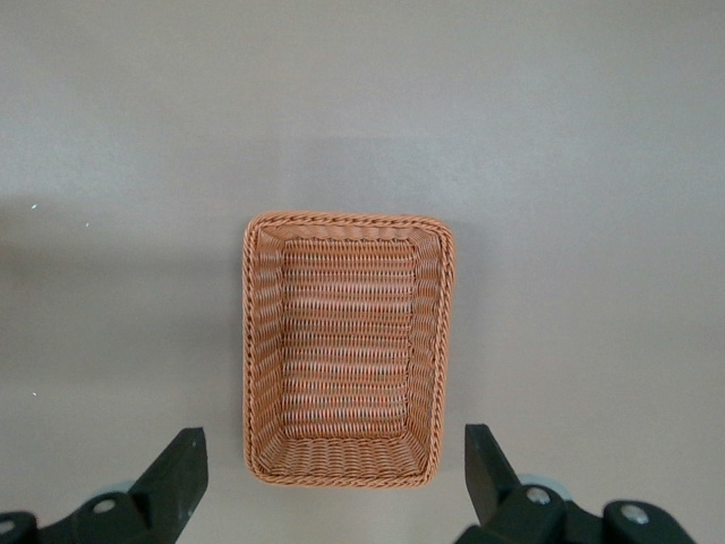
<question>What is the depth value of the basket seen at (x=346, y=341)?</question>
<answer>The basket seen at (x=346, y=341) sits about 57.2 centimetres away.</answer>
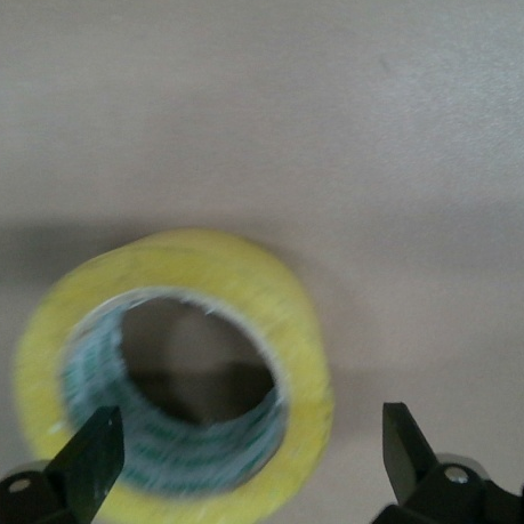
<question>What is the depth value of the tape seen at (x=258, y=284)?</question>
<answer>The tape seen at (x=258, y=284) sits about 13.8 centimetres away.</answer>
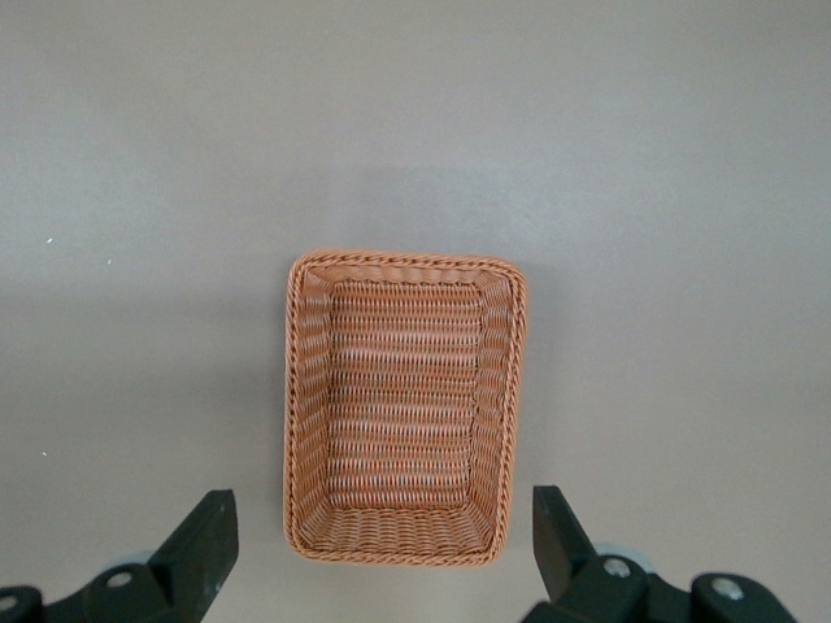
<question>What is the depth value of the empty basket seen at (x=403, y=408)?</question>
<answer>The empty basket seen at (x=403, y=408) sits about 57.8 centimetres away.</answer>
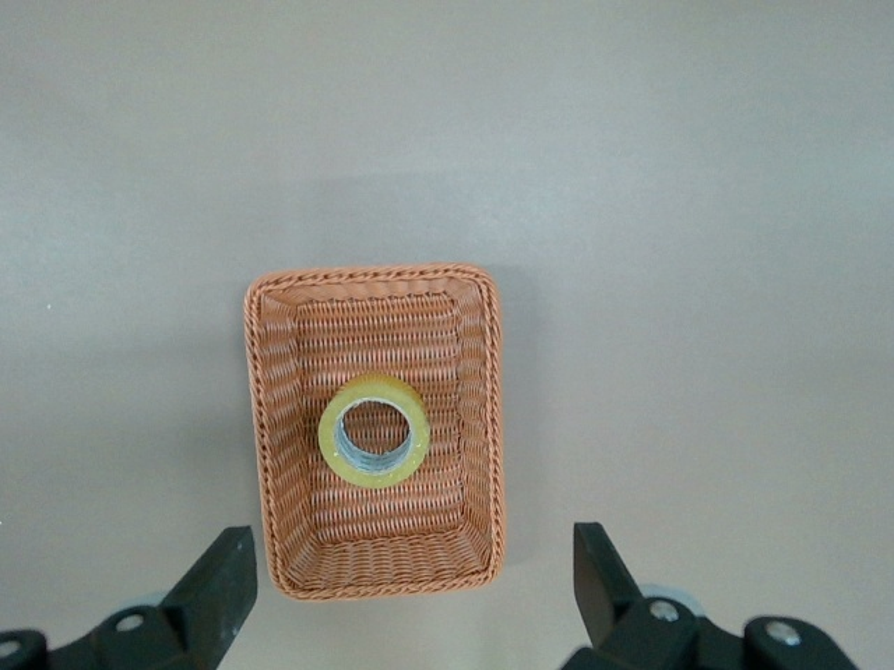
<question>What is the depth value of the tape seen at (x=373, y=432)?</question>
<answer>The tape seen at (x=373, y=432) sits about 58.9 centimetres away.</answer>
